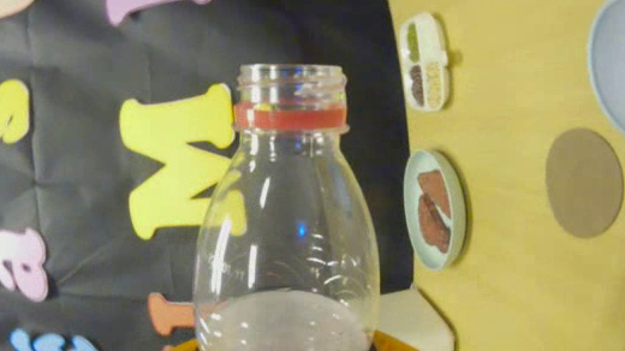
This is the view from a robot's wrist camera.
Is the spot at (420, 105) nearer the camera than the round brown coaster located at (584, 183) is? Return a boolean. false
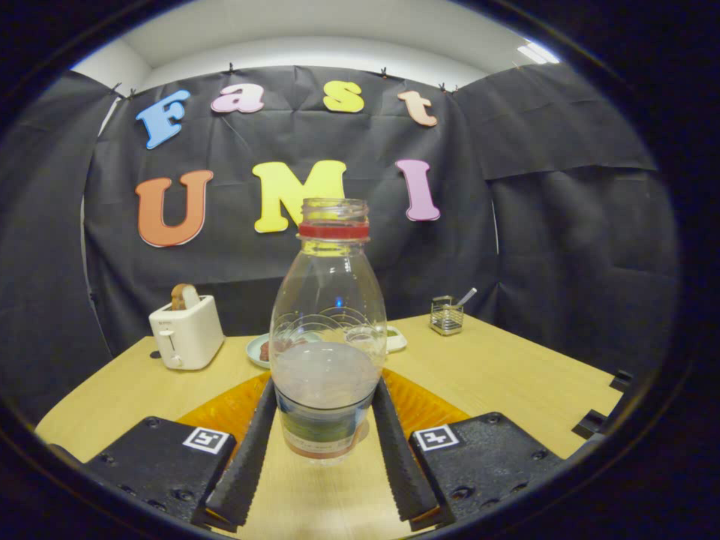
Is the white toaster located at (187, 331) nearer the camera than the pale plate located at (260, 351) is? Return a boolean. true
